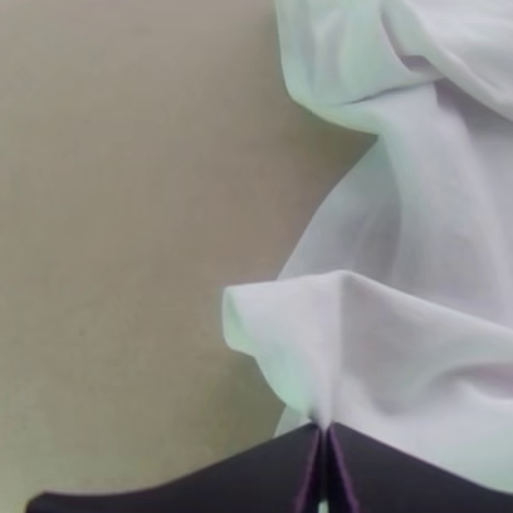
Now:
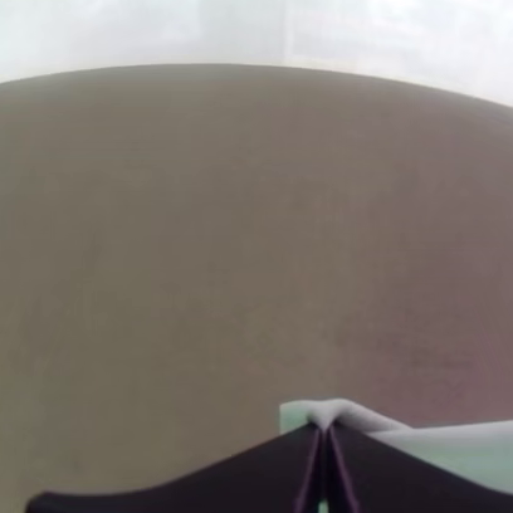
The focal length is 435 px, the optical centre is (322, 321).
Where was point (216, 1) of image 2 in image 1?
out of view
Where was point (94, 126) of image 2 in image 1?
out of view
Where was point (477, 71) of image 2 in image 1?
out of view
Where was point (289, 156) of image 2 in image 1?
out of view
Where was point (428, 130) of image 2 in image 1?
out of view
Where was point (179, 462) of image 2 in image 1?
[215, 24]
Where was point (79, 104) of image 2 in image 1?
out of view
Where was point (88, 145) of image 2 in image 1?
out of view
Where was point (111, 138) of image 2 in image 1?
out of view
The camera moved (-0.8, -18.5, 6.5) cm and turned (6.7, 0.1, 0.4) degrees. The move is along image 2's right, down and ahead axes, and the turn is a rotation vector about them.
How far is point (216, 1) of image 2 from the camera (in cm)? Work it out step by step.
Match in image 1: out of view, so can't triangulate
Depth ≈ 26.5 cm
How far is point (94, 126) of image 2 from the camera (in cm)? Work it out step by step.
Match in image 1: out of view, so can't triangulate
Depth ≈ 17.5 cm
